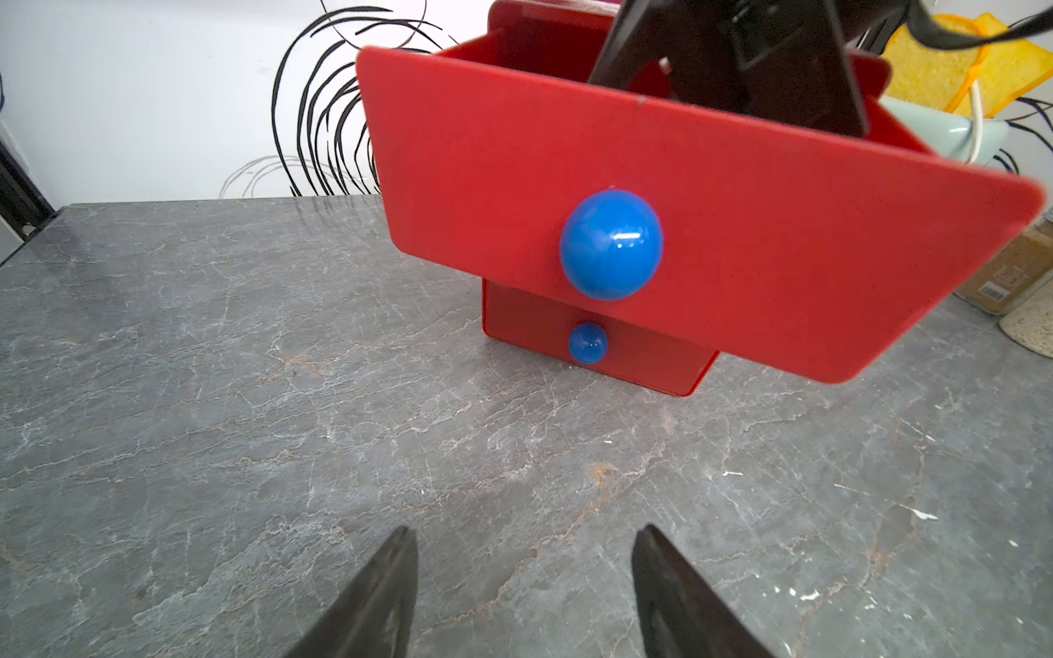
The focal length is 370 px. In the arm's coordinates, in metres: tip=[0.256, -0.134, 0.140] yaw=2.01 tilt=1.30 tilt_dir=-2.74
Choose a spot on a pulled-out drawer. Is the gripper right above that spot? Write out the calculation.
Pulled-out drawer: at (740, 227)
Going straight down, the gripper lands at: (487, 649)
Offset right in the image ≈ 0.054 m
Offset up in the image ≈ 0.060 m
Image right, in the arm's axes = (cos(yaw), sin(yaw)) = (cos(2.01), sin(2.01)) = (-0.425, 0.905)
Image up, in the arm's axes = (-sin(yaw), cos(yaw)) = (-0.905, -0.425)
Move = offset right × image right + offset up × image up = 0.054 × (-0.425, 0.905) + 0.060 × (-0.905, -0.425) = (-0.077, 0.023) m
Target = tip + move = (0.256, -0.134) + (-0.077, 0.023) = (0.179, -0.111) m
Length of the move = √((-0.077)² + 0.023²) = 0.080 m
Lined up (within 0.02 m)? 0.080 ≥ 0.02, so no
